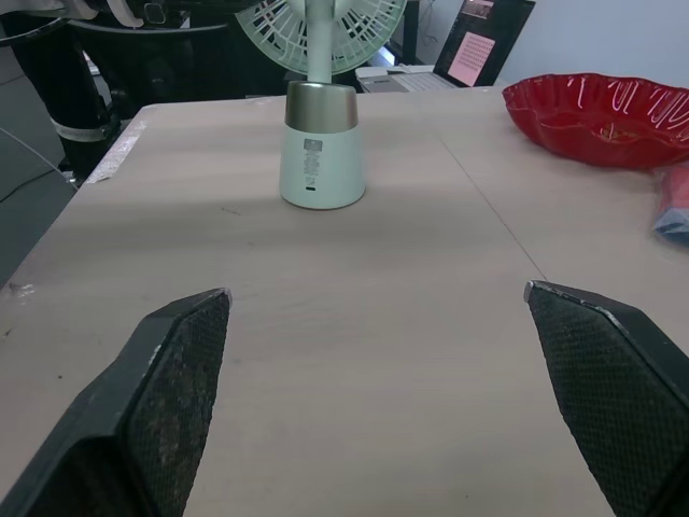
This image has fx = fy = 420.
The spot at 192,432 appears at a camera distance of 7.5 centimeters.
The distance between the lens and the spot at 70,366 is 24.9 centimeters.
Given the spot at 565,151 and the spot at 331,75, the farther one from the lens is the spot at 565,151.
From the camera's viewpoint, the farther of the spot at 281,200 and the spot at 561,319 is the spot at 281,200.
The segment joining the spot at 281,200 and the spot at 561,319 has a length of 33.9 centimeters.
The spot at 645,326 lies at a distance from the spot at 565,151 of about 46.6 centimeters.
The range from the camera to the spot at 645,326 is 6.9 centimeters.
